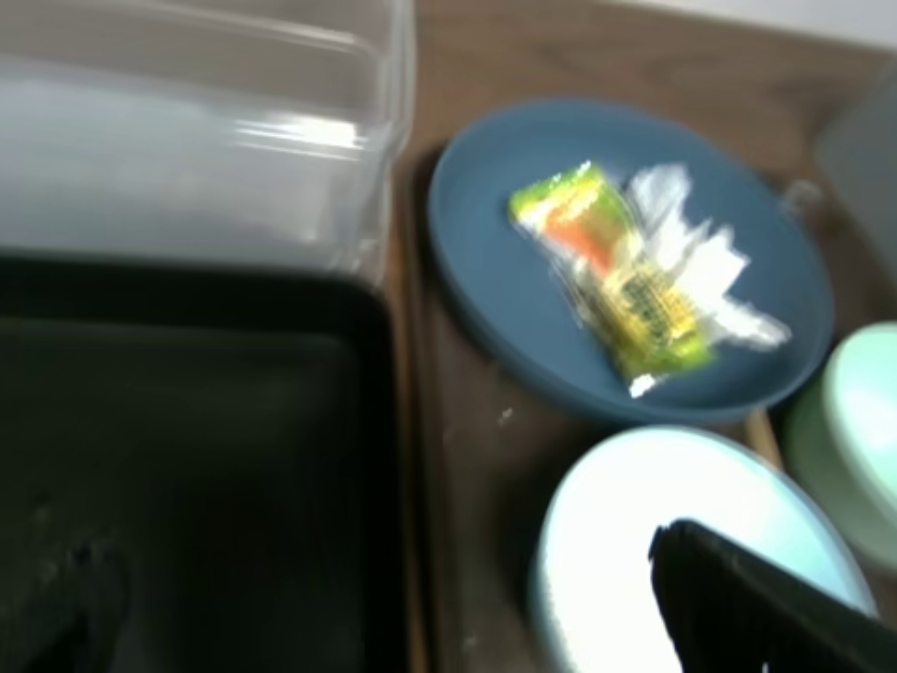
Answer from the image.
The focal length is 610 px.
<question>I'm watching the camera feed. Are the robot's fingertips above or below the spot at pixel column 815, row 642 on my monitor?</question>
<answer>Above</answer>
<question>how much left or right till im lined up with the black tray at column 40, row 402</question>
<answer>14.4 cm left</answer>
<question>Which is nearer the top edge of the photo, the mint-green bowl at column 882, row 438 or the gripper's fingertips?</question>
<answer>The mint-green bowl at column 882, row 438</answer>
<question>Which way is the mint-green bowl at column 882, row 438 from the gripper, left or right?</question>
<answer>Right</answer>
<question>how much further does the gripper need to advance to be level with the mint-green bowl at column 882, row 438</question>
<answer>Around 18.5 cm</answer>
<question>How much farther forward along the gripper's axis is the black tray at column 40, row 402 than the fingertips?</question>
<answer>Around 14.2 cm</answer>
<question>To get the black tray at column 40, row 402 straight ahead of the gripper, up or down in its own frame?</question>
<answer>Down</answer>
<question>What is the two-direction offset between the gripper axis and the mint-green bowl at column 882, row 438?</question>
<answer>25.5 cm right, 11.1 cm down</answer>
